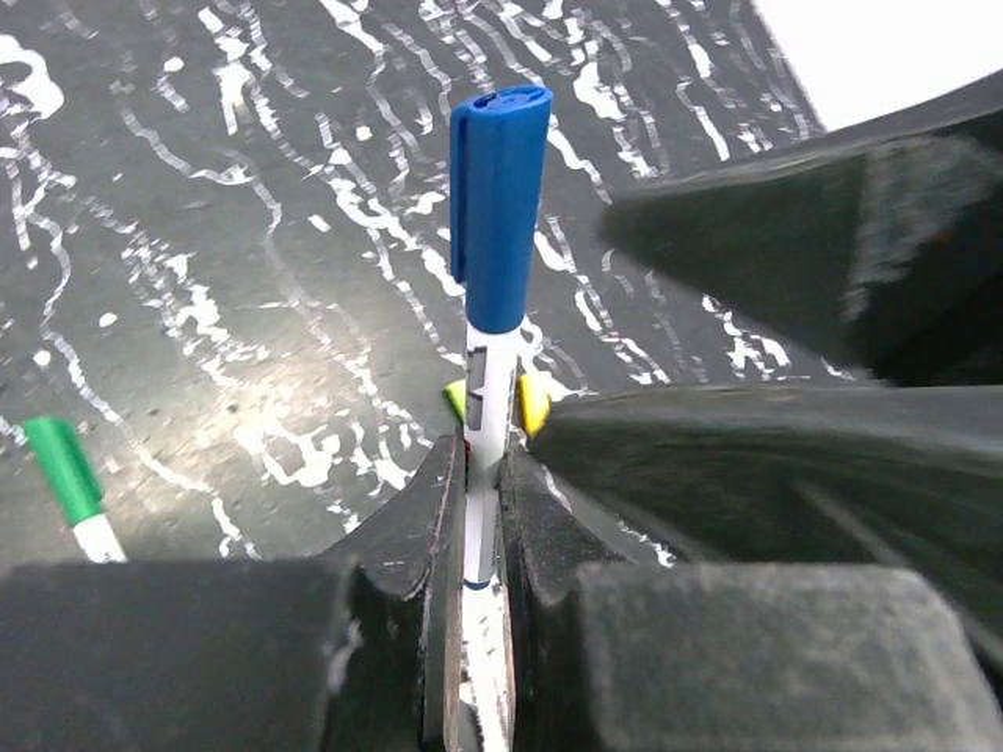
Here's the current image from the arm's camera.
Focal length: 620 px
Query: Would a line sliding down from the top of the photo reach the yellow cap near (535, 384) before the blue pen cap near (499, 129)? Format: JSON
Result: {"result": "no"}
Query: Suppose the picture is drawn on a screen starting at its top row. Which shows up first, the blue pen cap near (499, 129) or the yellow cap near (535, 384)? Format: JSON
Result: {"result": "the blue pen cap"}
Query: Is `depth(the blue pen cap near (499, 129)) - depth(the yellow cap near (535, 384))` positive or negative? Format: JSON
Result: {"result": "negative"}
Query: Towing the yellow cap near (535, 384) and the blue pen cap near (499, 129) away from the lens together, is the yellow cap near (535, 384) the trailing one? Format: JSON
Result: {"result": "no"}
